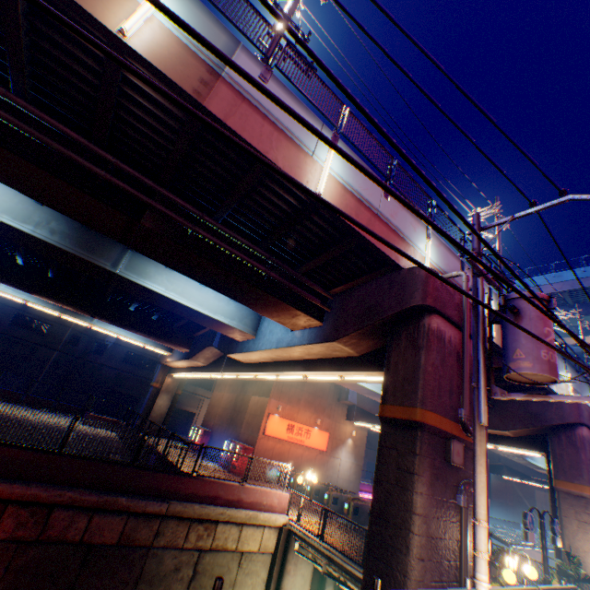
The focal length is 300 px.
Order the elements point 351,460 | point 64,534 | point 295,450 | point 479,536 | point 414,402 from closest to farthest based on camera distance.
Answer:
1. point 479,536
2. point 414,402
3. point 64,534
4. point 295,450
5. point 351,460

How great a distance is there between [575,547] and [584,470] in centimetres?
337

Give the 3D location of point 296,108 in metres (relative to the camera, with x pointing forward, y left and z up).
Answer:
(8.07, -0.04, 5.11)

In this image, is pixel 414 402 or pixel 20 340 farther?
pixel 20 340

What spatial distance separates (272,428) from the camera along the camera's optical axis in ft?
77.1

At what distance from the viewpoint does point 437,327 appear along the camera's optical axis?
28.6ft

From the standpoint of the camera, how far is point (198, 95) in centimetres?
630

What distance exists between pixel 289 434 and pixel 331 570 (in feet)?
38.8

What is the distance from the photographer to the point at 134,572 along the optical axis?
10508 mm

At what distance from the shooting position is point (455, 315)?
9.35 m

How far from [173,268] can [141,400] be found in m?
39.4

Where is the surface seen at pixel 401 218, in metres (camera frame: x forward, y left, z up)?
(10.16, -3.67, 2.62)

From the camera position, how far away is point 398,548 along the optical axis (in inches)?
262

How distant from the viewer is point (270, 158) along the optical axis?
7.16m

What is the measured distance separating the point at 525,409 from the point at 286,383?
16313 mm

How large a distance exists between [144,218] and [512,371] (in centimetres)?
949

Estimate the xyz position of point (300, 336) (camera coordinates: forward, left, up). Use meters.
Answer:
(12.52, -0.22, -1.74)

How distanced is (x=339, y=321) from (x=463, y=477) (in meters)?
5.70

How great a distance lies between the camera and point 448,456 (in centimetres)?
760

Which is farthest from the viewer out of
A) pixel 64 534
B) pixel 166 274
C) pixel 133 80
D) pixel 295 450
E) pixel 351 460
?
pixel 351 460

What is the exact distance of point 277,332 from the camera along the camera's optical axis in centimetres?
1417

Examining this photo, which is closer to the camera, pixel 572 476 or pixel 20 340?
pixel 572 476

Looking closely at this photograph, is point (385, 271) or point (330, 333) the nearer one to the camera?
point (385, 271)
